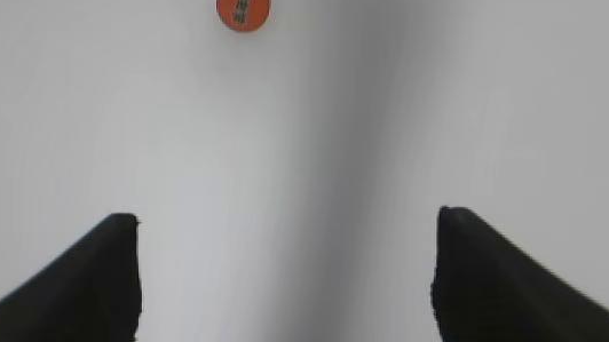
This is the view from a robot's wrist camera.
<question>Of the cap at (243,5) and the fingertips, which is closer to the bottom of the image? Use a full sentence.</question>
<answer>The fingertips are nearer the bottom of the image than the cap at (243,5).</answer>
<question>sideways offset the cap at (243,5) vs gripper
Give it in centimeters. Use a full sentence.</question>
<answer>The left/right displacement of the cap at (243,5) relative to the tool tip is 2.2 centimeters to the left.</answer>
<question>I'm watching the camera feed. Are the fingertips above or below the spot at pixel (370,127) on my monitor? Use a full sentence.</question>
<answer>In the photo, the fingertips are below the spot at pixel (370,127).</answer>
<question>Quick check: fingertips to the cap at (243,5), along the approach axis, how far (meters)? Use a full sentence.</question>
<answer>Depth-wise, along the approach, the cap at (243,5) lies in front of the fingers by 0.204 meters.</answer>
